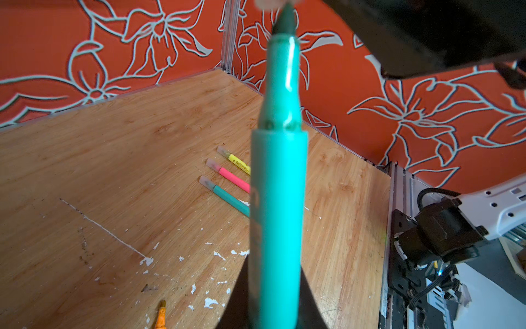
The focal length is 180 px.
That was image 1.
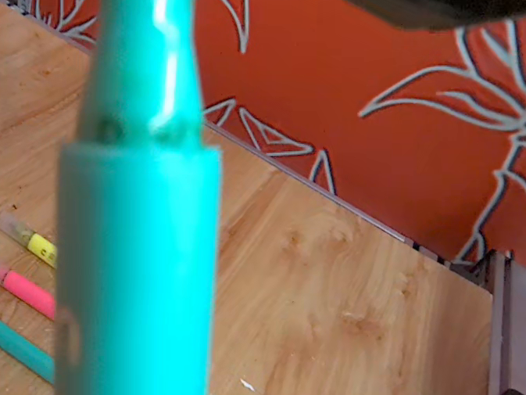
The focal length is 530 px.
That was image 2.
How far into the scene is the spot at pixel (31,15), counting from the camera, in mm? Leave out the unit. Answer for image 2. 741
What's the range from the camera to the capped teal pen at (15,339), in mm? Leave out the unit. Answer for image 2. 339
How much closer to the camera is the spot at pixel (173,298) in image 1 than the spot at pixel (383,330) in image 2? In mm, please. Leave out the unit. 290
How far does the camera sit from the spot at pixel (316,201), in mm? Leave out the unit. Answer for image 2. 651
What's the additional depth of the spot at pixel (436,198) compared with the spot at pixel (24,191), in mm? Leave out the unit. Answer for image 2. 269
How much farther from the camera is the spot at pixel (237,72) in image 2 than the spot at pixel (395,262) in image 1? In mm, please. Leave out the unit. 356
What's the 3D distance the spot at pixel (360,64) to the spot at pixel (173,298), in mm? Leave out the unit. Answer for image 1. 672
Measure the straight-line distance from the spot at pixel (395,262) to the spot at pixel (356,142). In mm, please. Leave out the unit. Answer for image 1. 394
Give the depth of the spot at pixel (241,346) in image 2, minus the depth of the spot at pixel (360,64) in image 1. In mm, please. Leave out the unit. -103
